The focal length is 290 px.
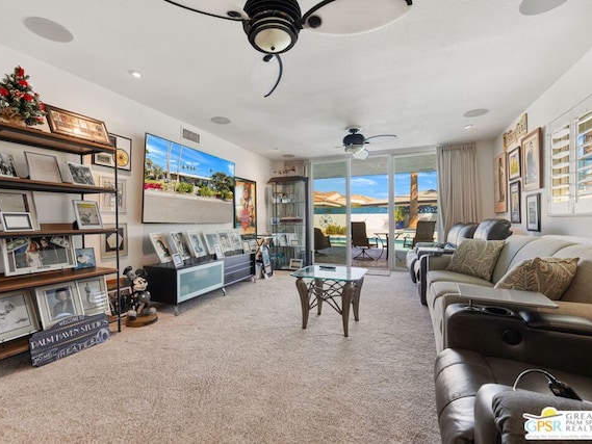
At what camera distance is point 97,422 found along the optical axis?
151 centimetres

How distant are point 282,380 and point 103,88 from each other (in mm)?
3395

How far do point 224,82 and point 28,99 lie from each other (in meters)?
1.62

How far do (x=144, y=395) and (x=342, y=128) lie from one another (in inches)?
163

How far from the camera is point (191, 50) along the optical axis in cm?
240

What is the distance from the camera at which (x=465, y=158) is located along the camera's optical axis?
552 cm

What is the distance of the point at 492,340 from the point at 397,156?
5.34 m

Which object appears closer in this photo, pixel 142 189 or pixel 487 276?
pixel 487 276

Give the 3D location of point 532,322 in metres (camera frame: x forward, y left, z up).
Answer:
(1.30, -1.02, -0.44)

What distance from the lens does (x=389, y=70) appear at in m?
2.78

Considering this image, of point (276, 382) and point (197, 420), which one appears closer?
point (197, 420)

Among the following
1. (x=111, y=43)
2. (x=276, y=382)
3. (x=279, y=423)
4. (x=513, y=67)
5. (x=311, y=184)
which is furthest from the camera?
(x=311, y=184)

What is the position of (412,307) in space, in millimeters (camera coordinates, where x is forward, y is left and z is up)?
(3606, -1418, -1044)

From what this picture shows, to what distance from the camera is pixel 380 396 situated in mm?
1772

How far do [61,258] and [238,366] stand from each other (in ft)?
6.19

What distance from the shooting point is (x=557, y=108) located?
3.11 meters

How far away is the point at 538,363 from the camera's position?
1.26m

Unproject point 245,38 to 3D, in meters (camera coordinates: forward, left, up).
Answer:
(2.27, 0.40, 1.44)

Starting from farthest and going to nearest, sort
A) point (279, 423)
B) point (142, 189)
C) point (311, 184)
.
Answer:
point (311, 184)
point (142, 189)
point (279, 423)

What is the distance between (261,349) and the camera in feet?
7.85

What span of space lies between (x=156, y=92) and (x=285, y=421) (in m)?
3.36

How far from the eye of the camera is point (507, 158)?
4588 mm

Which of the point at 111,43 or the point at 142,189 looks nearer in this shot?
the point at 111,43
